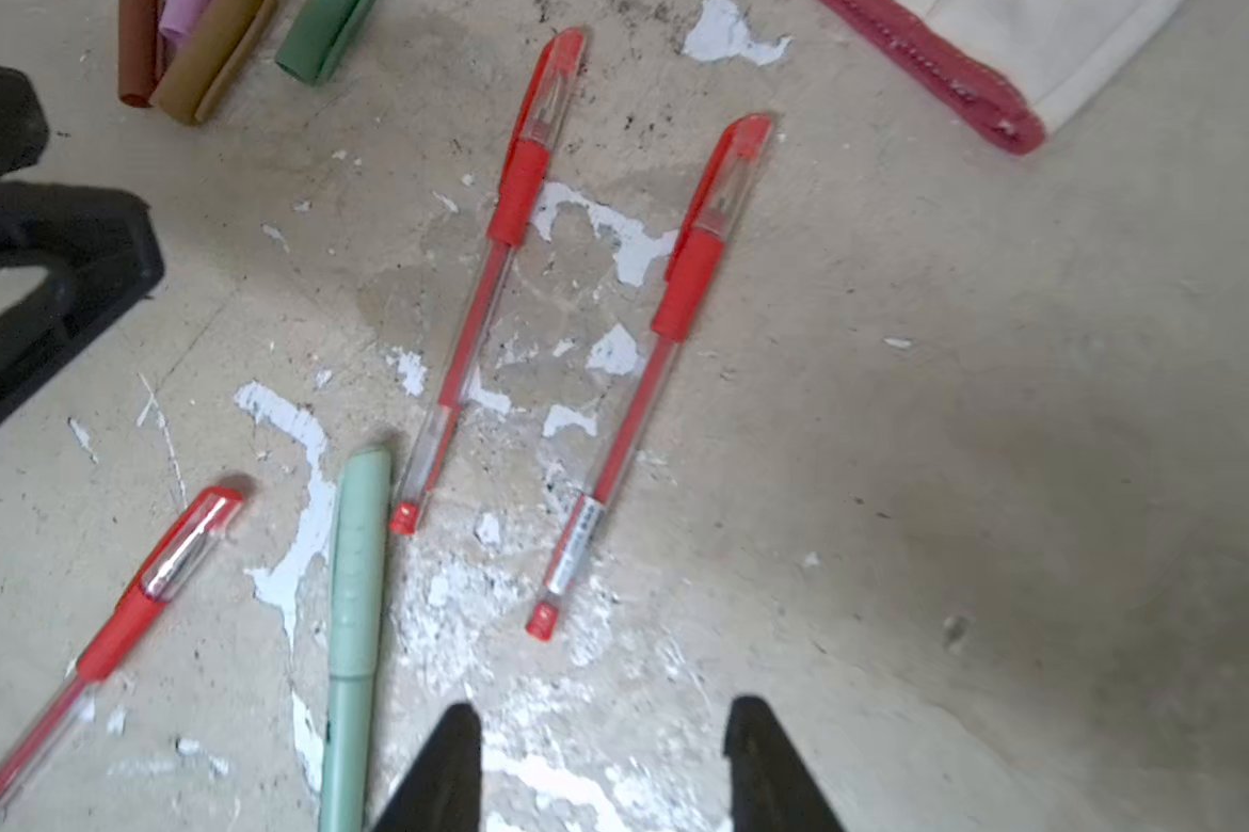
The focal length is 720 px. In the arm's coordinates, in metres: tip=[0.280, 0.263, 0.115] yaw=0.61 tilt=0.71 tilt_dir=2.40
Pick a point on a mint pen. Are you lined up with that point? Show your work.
Mint pen: pixel (353, 640)
Spot straight below the gripper: (662, 623)
Offset right in the picture ≈ -0.083 m
Offset up in the picture ≈ -0.004 m
Picture right, in the arm's axes = (cos(yaw), sin(yaw)) = (cos(0.61), sin(0.61)) = (0.820, 0.573)
Picture up, in the arm's axes = (-sin(yaw), cos(yaw)) = (-0.573, 0.820)
Move = offset right * picture right + offset up * picture up = -0.083 * (0.820, 0.573) + (-0.004) * (-0.573, 0.820) = (-0.066, -0.051) m
Goal = tip + move = (0.280, 0.263) + (-0.066, -0.051) = (0.214, 0.212) m
Distance to move = sqrt((-0.066)^2 + (-0.051)^2) = 0.083 m
Lined up (within 0.02 m)? 0.083 >= 0.02, so no
